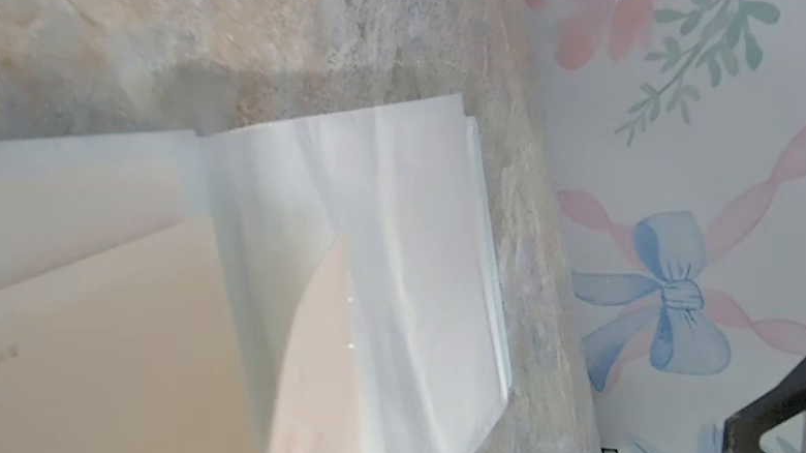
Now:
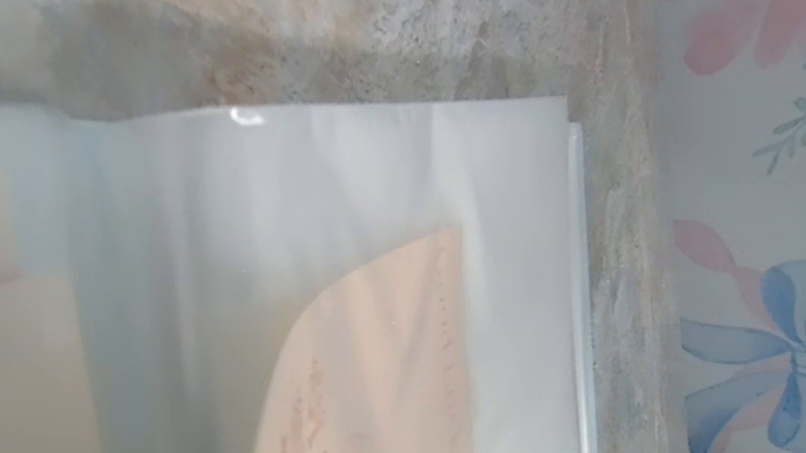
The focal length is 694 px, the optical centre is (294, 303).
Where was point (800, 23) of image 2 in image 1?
[639, 24]
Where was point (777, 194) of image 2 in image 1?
[636, 162]
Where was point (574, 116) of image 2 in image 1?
[469, 111]
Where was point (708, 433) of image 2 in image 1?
[604, 366]
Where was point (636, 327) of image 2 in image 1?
[534, 275]
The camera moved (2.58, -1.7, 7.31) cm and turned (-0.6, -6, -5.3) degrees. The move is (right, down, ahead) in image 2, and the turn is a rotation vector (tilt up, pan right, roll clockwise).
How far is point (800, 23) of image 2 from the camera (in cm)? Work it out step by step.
In image 1: (639, 24)
Lens distortion: small, but non-square pixels can throw off triangulation
Depth ~ 41.2 cm
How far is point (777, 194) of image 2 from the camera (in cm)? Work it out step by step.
In image 1: (636, 162)
Lens distortion: small, but non-square pixels can throw off triangulation
Depth ~ 45.2 cm
